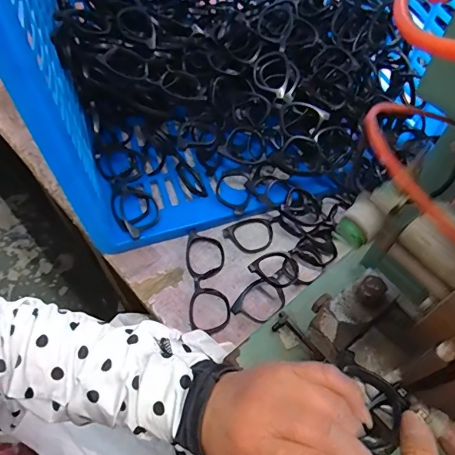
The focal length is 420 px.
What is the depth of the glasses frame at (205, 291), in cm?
51.0
